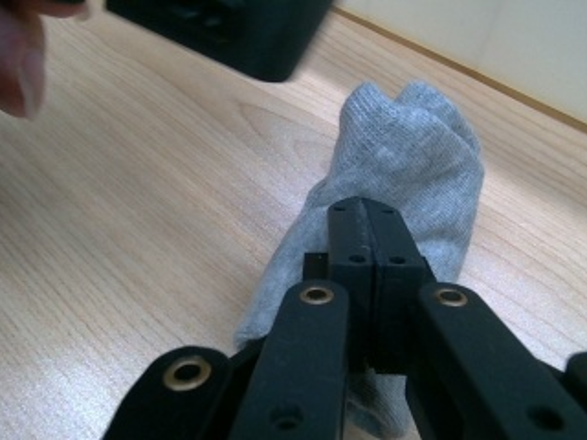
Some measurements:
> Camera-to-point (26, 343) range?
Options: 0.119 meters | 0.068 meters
0.119 meters
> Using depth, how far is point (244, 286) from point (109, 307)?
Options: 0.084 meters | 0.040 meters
0.040 meters
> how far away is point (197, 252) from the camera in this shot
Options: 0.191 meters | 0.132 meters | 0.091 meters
0.132 meters
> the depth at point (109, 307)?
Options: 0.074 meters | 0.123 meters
0.123 meters
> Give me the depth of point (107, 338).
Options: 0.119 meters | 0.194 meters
0.119 meters
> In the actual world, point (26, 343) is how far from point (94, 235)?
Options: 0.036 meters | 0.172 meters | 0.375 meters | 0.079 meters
0.036 meters
